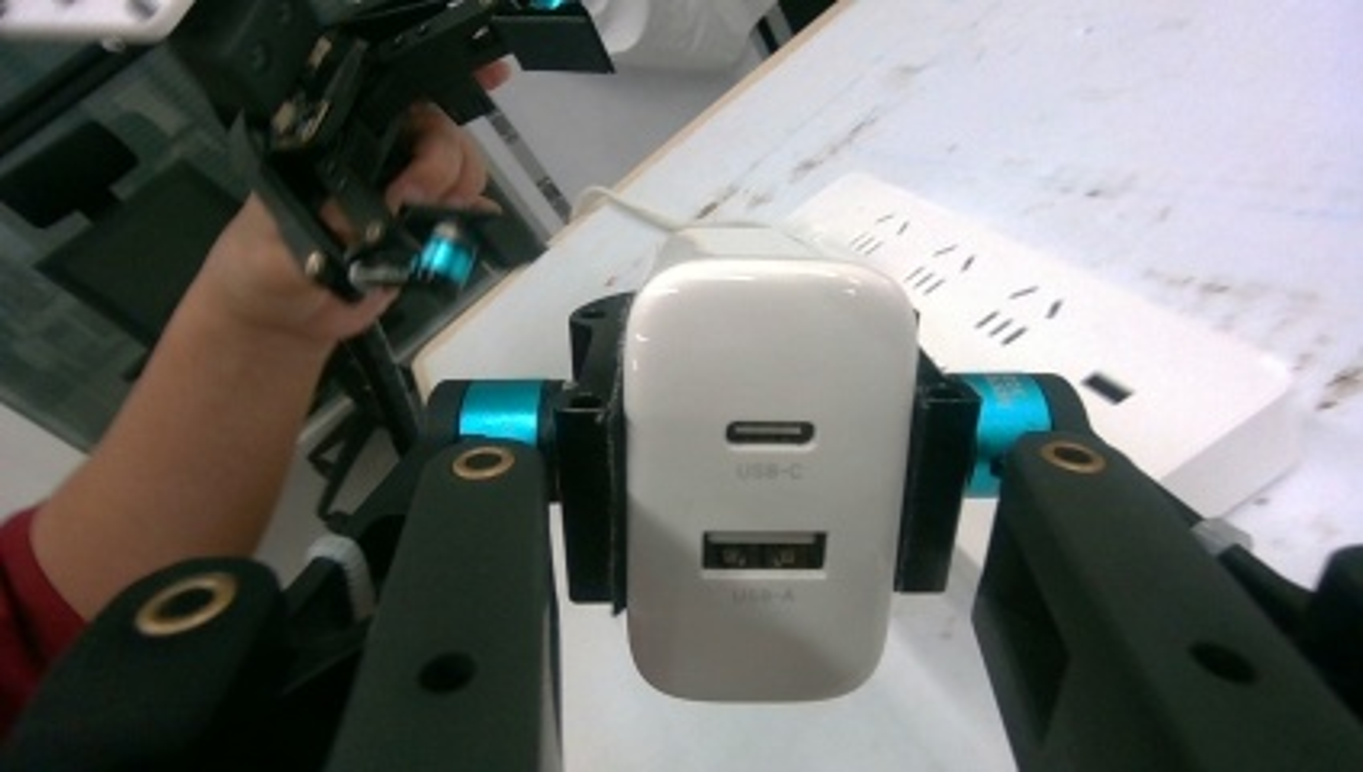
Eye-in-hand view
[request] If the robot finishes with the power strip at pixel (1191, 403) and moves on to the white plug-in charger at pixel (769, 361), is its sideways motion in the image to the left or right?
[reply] left
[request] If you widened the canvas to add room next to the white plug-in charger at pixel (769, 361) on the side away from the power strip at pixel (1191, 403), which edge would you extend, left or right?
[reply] left
